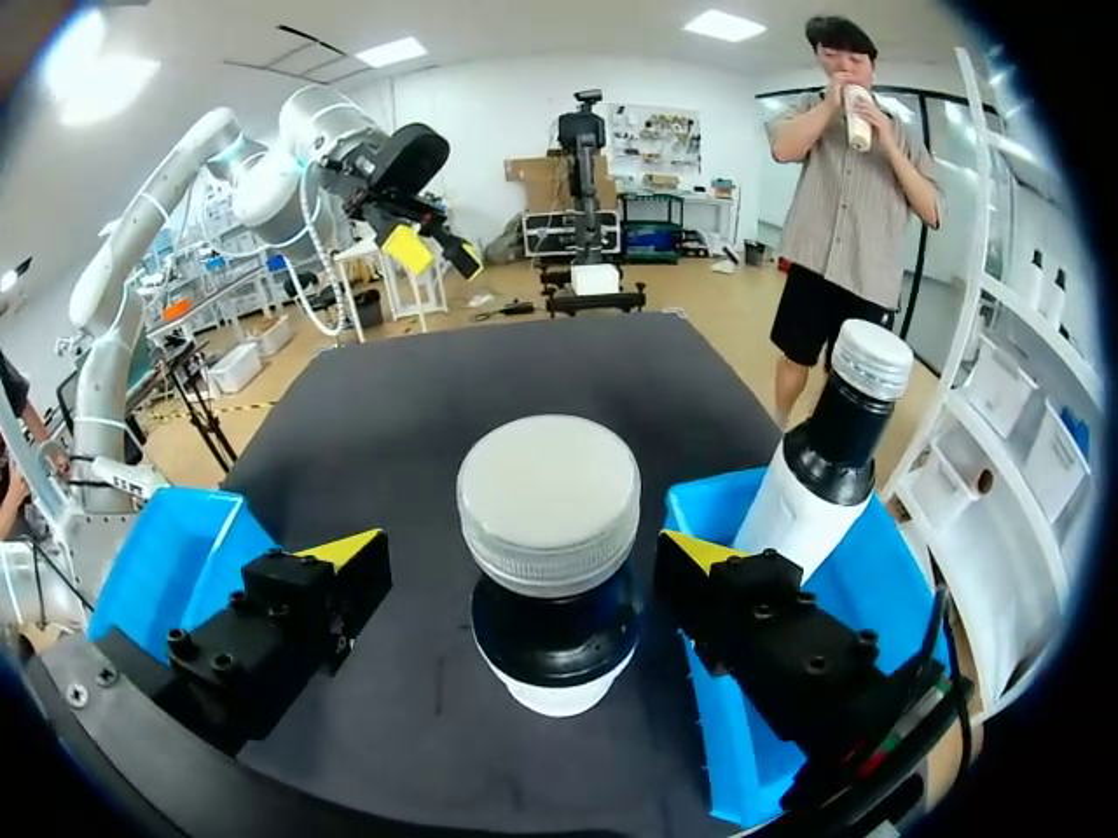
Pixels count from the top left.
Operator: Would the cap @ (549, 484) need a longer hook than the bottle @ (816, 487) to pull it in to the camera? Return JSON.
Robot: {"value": "no"}
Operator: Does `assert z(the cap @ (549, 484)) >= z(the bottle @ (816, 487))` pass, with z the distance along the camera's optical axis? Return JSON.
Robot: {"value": "no"}
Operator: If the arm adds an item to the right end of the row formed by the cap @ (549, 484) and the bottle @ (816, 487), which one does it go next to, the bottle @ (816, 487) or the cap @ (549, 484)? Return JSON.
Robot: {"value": "the bottle"}
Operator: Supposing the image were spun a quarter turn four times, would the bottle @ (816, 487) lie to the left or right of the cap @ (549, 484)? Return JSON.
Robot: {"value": "right"}
